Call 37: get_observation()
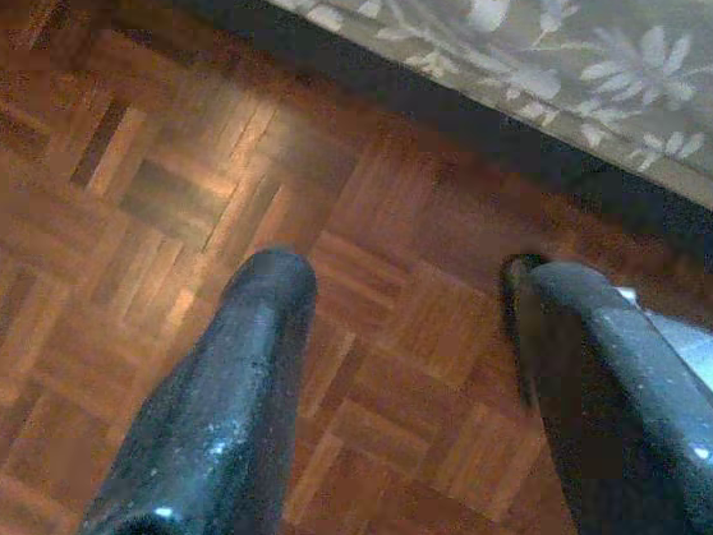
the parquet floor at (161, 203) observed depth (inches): 27.0
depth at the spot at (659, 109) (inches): 13.3
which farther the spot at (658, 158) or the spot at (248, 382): spot at (658, 158)
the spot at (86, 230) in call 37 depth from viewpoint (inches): 27.5
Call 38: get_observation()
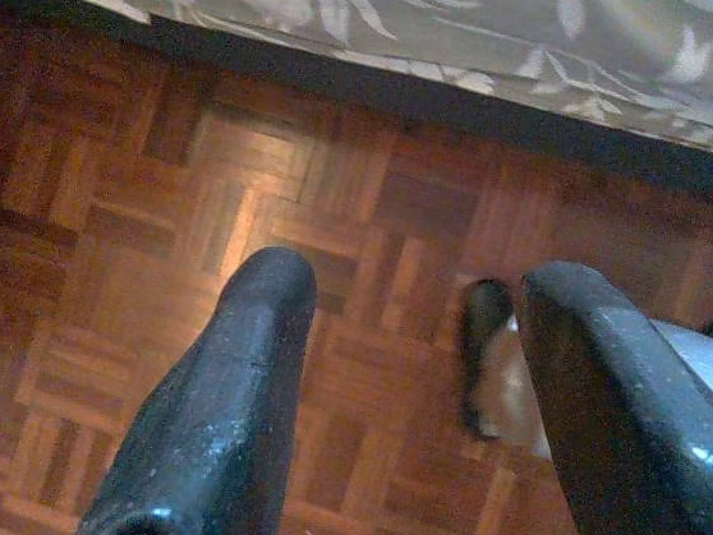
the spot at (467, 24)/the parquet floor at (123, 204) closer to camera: spot at (467, 24)
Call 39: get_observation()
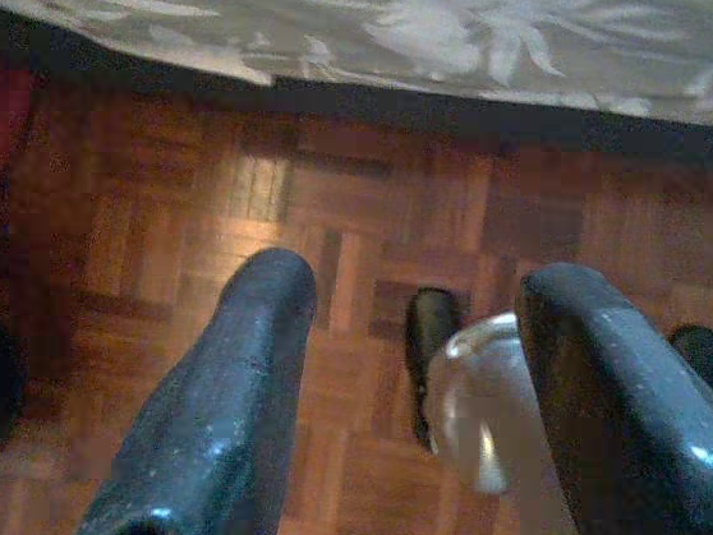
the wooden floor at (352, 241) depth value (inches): 27.4
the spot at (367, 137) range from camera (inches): 27.0
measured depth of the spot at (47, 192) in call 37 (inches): 27.4
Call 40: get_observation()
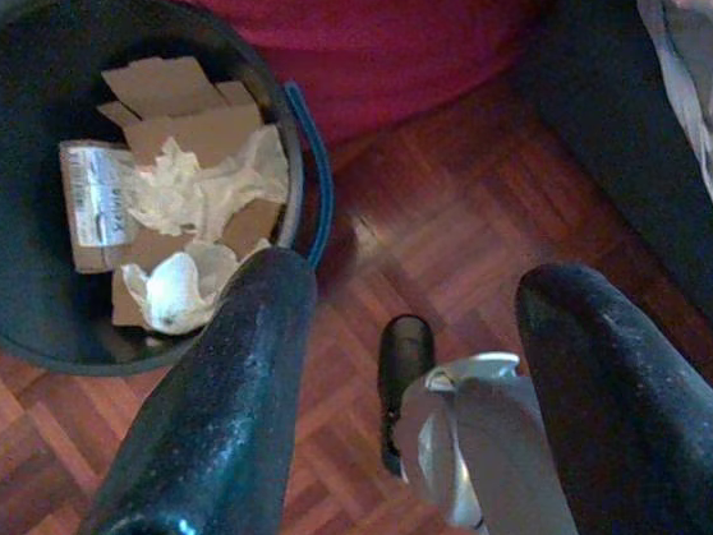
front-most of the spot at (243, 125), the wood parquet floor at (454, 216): spot at (243, 125)
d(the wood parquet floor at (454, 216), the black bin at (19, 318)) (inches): 18.5
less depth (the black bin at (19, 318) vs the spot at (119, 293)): black bin at (19, 318)
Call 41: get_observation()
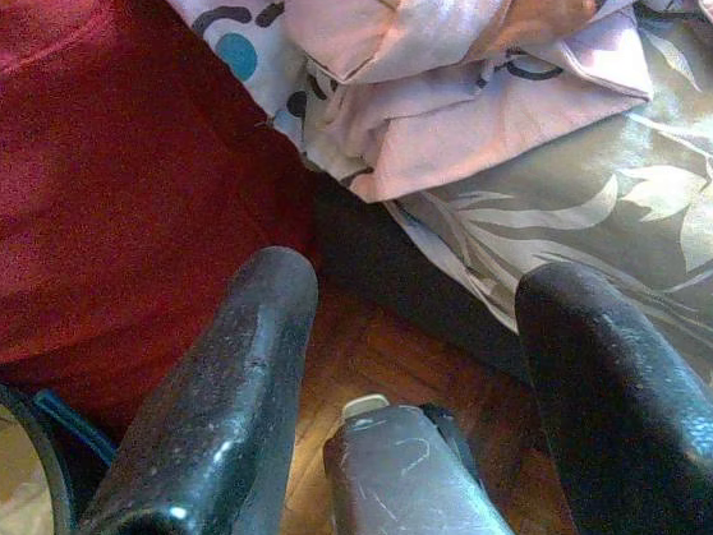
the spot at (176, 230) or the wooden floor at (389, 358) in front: spot at (176, 230)
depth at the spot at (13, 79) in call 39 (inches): 24.7
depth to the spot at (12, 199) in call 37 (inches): 27.6
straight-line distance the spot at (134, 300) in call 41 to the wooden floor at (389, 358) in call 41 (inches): 12.7
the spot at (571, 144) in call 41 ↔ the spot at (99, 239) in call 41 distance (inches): 13.1
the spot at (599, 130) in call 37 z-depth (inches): 15.8
